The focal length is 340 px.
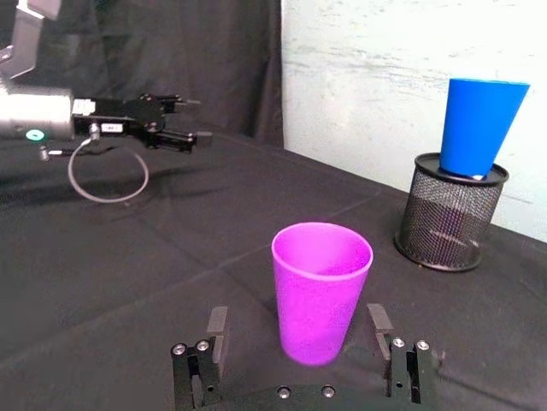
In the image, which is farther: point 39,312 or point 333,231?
point 39,312

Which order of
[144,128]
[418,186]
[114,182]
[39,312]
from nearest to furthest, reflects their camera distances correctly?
[39,312]
[418,186]
[144,128]
[114,182]

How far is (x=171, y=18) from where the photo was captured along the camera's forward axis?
78.7 centimetres

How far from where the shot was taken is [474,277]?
326 mm

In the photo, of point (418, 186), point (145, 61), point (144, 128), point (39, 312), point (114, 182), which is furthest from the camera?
point (145, 61)

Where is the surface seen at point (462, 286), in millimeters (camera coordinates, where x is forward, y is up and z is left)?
(313, -75, -178)

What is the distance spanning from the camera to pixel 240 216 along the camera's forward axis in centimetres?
42.1

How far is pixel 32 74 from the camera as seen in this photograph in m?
0.647

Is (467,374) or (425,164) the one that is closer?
(467,374)

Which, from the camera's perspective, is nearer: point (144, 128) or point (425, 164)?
point (425, 164)

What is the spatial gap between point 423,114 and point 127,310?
707mm

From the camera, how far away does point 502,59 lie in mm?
599

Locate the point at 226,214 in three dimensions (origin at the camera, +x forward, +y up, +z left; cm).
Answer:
(42.4, -1.1, 5.9)

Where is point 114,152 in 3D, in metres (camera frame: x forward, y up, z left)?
(0.618, 0.098, 0.293)

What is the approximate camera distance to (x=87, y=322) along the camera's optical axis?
10.08 inches

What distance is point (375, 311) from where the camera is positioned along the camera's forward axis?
0.503 feet

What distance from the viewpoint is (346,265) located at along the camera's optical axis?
0.234 m

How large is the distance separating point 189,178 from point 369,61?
550 mm

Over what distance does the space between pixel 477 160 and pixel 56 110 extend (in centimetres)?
41.7

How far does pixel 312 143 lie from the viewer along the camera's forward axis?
102.4 centimetres

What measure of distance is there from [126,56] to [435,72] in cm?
67.5

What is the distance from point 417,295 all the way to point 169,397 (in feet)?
0.714

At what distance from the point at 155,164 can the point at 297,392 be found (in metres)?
0.537
